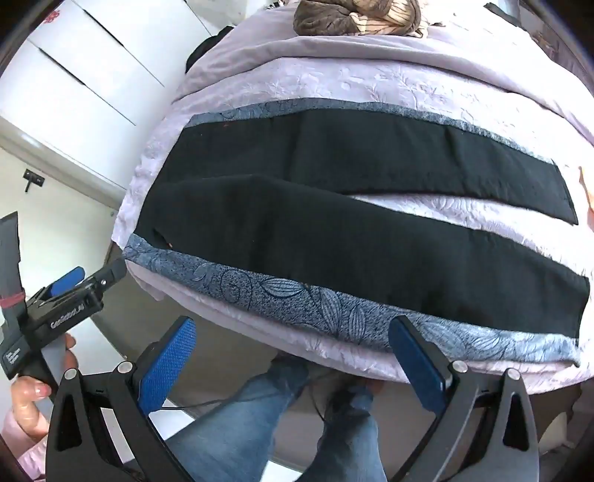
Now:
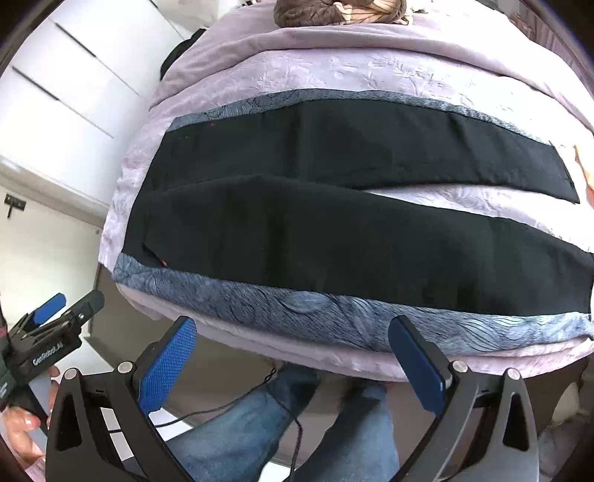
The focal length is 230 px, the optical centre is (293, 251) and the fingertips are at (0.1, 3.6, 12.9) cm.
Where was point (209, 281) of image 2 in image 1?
[206, 263]
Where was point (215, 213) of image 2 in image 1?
[218, 205]
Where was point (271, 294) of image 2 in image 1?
[255, 278]
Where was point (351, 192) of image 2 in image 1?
[337, 197]
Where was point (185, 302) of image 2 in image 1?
[183, 280]
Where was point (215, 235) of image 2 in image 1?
[216, 225]
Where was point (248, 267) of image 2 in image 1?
[244, 255]
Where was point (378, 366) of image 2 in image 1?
[343, 356]
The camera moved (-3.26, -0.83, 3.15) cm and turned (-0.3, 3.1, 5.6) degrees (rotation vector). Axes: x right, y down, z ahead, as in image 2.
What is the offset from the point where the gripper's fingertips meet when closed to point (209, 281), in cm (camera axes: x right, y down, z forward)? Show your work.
In image 1: (206, 263)
Lens distortion: small
With the camera's turn undone = (206, 263) rotated by (0.3, -3.1, -5.6) degrees = (193, 271)
Disparity in x = 193 - 209 = -16 px
Pixels from centre = 193 - 293 = -100 px
Depth = (focal length · move right - pixels from centre · move ahead) / disparity = (230 · (-3.26) - (-100) · 3.15) / (-16) = (-749.8 - (-315)) / (-16) = -434.8 / (-16) = 27.2 cm
Right of the camera ≈ -10.4 cm
Down from the camera ≈ 3.7 cm
Offset = (right, down, depth) - fingertips = (-10.4, 3.7, 27.2) - (0.1, 3.6, 12.9) = (-10.5, 0.1, 14.3) cm
Is that point where the fingertips would close? no
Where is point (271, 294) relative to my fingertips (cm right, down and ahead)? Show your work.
In image 1: (255, 278)
Lens distortion: small
With the camera's turn undone = (255, 278) rotated by (0.3, -3.1, -5.6) degrees = (245, 281)
Disparity in x = 245 - 271 = -26 px
Pixels from centre = 245 - 293 = -48 px
Depth = (focal length · move right - pixels from centre · move ahead) / disparity = (230 · (-3.26) - (-48) · 3.15) / (-26) = (-749.8 - (-151.2)) / (-26) = -598.6 / (-26) = 23.0 cm
Right of the camera = (x - centre x) · depth / focal length = (271 - 293) · 23.0 / 230 = -2.2 cm
Down from the camera = (y - centre y) · depth / focal length = (294 - 251) · 23.0 / 230 = 4.3 cm
Offset = (right, down, depth) - fingertips = (-2.2, 4.3, 23.0) - (0.1, 3.6, 12.9) = (-2.3, 0.7, 10.1) cm
Is that point where the fingertips would close? no
